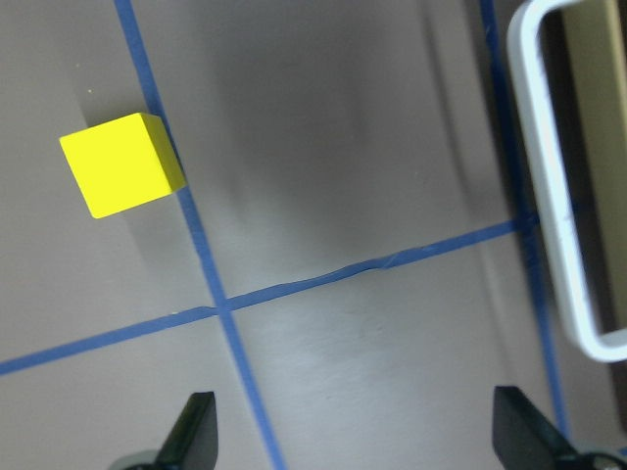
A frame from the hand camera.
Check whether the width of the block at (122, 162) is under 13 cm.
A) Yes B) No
A
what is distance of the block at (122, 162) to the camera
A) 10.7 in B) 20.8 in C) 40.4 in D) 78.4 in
A
